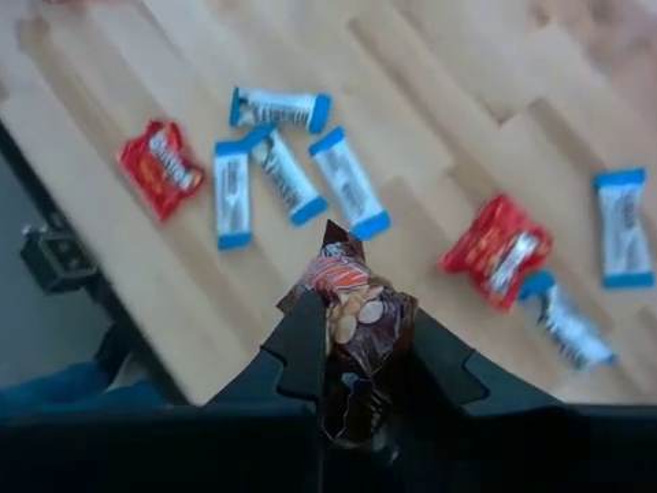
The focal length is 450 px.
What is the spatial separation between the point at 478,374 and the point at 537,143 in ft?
1.14

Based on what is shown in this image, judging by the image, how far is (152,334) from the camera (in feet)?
1.36

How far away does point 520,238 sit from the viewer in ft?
1.15

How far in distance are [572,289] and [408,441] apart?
0.33 m

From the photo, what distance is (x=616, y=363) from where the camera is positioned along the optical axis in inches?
13.95

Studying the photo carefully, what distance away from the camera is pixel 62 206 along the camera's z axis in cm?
42.9

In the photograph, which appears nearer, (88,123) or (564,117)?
(564,117)

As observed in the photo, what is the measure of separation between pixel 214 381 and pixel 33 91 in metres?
0.34

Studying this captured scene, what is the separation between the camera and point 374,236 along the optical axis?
38.4 cm

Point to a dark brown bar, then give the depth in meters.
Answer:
(352,308), 0.093 meters

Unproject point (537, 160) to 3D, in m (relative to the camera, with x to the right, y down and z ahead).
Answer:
(0.171, -0.070, 0.364)

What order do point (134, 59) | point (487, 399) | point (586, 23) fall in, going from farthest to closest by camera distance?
1. point (134, 59)
2. point (586, 23)
3. point (487, 399)

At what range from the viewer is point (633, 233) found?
33.9 cm

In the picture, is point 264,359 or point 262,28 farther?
point 262,28

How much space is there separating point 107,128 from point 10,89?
11.7 cm

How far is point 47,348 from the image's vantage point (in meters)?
1.35

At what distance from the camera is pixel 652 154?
35.1 centimetres

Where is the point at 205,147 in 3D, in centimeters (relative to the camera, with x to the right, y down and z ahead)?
(-11.2, -9.1, 40.7)
